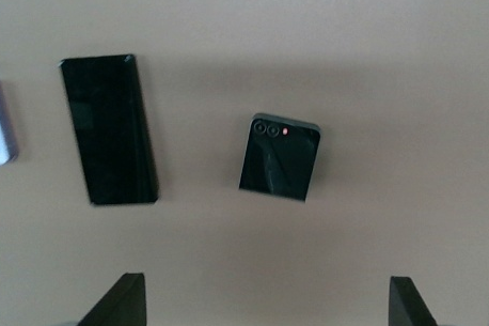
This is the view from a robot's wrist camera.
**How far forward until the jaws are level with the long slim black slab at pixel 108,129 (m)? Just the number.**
0.252

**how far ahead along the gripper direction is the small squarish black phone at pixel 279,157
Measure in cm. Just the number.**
26.0

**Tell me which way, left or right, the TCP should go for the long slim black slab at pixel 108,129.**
left

